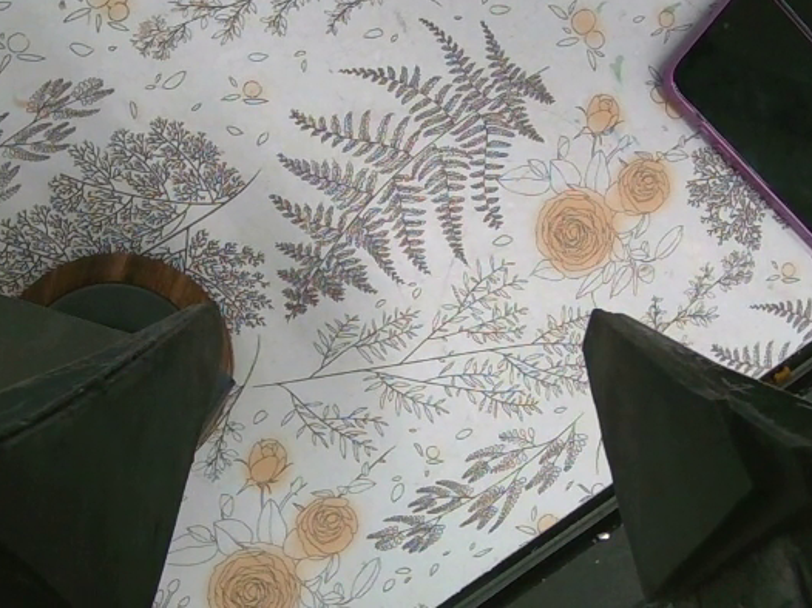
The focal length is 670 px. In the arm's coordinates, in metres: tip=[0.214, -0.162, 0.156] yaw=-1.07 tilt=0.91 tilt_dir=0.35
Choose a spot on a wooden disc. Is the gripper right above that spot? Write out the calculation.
Wooden disc: pixel (84, 280)
Spot straight below the gripper: (342, 296)
Offset right in the image: about -0.105 m
Offset up in the image: about 0.007 m
Image right, in the arm's axes = (cos(yaw), sin(yaw)) = (cos(-1.07), sin(-1.07)) = (0.480, -0.877)
Image up, in the arm's axes = (-sin(yaw), cos(yaw)) = (0.877, 0.480)
Move = offset right * image right + offset up * image up = -0.105 * (0.480, -0.877) + 0.007 * (0.877, 0.480) = (-0.044, 0.095) m
New position = tip + move = (0.214, -0.162) + (-0.044, 0.095) = (0.170, -0.067) m
Distance to move = sqrt((-0.044)^2 + 0.095^2) = 0.105 m
Lined up (within 0.02 m)? 0.105 >= 0.02, so no
